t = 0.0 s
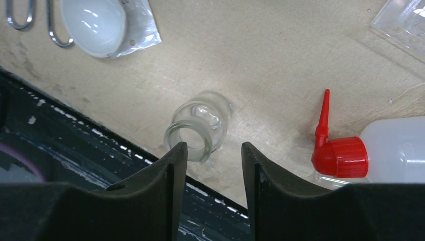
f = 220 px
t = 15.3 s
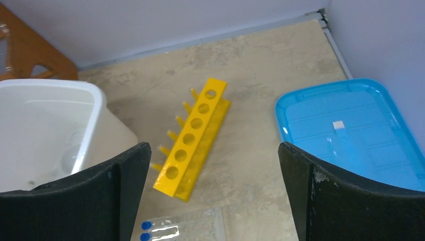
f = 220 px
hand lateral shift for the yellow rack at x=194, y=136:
Left: 1.4 inches.
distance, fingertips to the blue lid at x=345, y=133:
15.2 inches.
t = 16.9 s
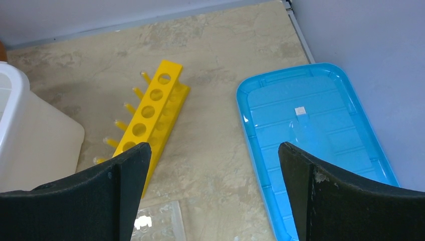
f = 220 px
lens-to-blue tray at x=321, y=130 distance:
16.5 inches.
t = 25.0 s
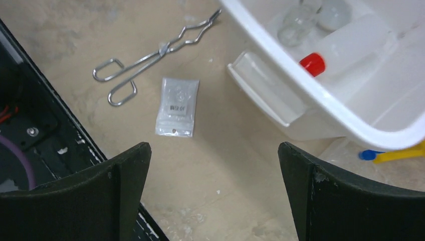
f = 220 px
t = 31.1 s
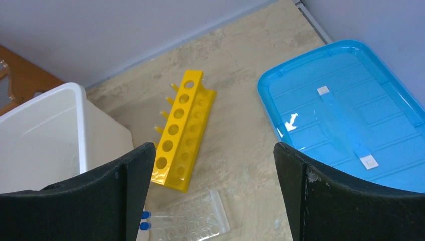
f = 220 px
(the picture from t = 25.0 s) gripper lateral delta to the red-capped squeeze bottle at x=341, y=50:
Right: 7.4 inches.
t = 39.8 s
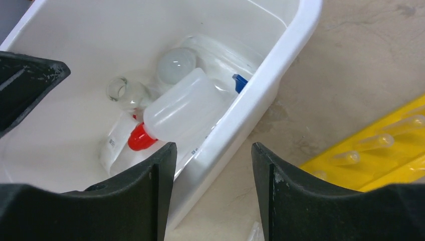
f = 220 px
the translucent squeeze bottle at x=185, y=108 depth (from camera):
11.2 inches.
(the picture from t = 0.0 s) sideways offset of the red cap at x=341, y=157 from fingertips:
Right: 3.9 inches.
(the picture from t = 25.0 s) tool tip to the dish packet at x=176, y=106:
8.1 inches.
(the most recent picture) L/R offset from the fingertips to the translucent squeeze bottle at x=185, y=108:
Left: 1.5 inches.
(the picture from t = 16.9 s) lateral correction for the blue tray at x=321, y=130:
Right.
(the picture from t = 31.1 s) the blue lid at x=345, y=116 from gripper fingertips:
13.9 inches.
